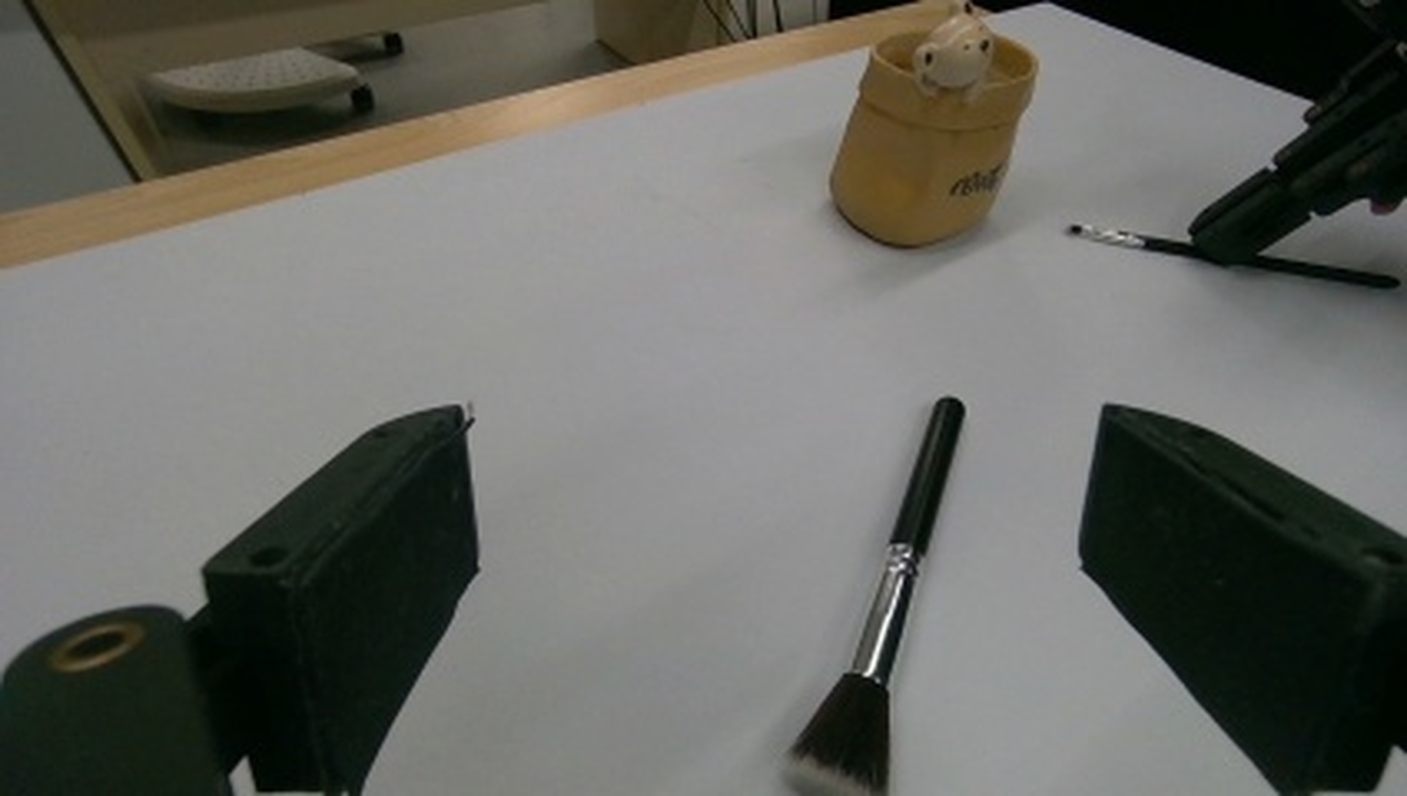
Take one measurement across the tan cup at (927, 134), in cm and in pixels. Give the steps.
Actual size ≈ 7.2 cm
Edge pixels: (854, 111), (1006, 159)
Size in pixels = sqrt((1006 - 854)^2 + (159 - 111)^2) = 159 px
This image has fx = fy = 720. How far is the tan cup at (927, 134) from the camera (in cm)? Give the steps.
Distance = focal length * actual size / size in pixels = 720 * 7.2 / 159 = 32.6 cm
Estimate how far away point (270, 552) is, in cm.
6.3
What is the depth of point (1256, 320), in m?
0.32
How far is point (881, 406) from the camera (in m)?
0.27
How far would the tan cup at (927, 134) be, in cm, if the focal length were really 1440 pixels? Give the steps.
Distance = focal length * actual size / size in pixels = 1440 * 7.2 / 159 = 65.2 cm
